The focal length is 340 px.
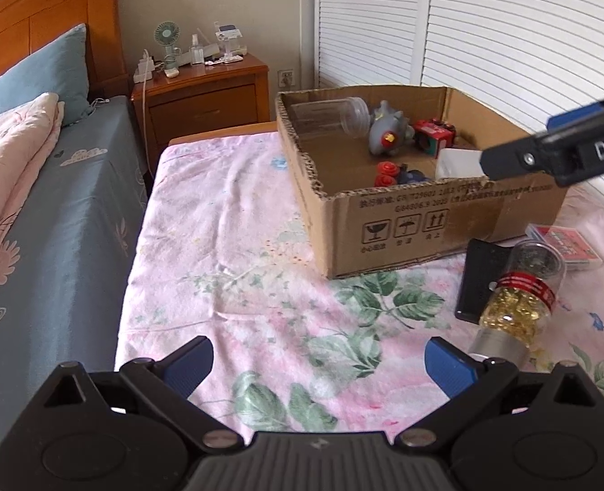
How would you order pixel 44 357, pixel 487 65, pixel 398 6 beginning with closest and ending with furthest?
pixel 44 357, pixel 487 65, pixel 398 6

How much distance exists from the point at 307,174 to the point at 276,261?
0.081 m

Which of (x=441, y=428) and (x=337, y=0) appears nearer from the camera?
(x=441, y=428)

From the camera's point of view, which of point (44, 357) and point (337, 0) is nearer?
point (44, 357)

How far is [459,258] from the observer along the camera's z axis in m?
0.264

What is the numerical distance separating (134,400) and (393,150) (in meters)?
0.348

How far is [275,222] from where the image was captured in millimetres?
309

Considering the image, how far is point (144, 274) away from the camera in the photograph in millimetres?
265

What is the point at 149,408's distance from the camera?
0.070 m

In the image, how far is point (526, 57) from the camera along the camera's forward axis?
469 mm

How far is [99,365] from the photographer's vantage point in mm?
341

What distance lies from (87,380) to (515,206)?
0.989 feet

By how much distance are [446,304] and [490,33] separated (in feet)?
2.118

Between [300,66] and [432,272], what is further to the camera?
[300,66]

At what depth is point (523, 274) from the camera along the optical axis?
0.177 m

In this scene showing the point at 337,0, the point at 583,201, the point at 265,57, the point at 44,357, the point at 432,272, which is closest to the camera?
the point at 432,272

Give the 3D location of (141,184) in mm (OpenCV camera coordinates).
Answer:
(-491, -189, 937)

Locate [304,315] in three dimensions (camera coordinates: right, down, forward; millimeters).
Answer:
(1, 49, 233)

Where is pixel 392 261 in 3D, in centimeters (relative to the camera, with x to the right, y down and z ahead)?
(7.0, 1.2, 25.3)

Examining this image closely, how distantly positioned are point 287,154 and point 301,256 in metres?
0.130

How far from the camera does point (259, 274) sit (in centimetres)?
26.0

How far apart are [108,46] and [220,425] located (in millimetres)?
1340

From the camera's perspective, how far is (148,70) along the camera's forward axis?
1024mm
